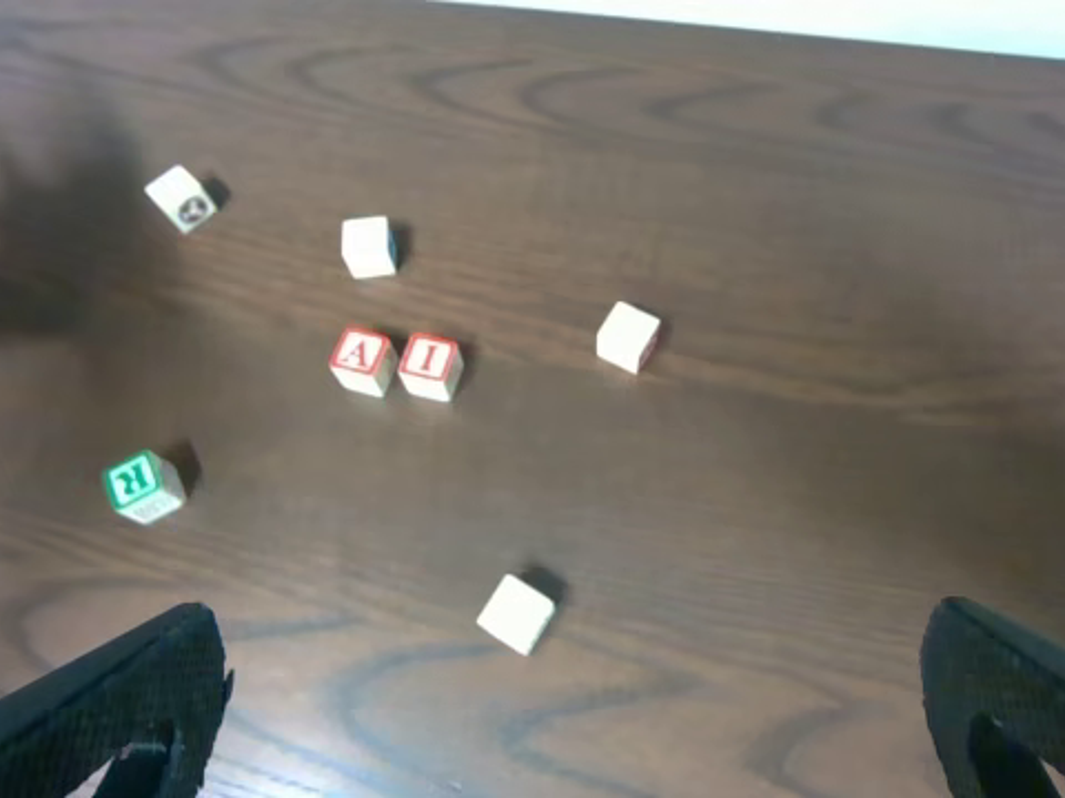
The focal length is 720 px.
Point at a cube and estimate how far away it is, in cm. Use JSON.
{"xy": [140, 479], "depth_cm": 42.7}
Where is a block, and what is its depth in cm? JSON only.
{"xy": [362, 355], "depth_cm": 45.7}
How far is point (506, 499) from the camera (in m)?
0.445
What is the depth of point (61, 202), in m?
0.559
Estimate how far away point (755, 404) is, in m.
0.465
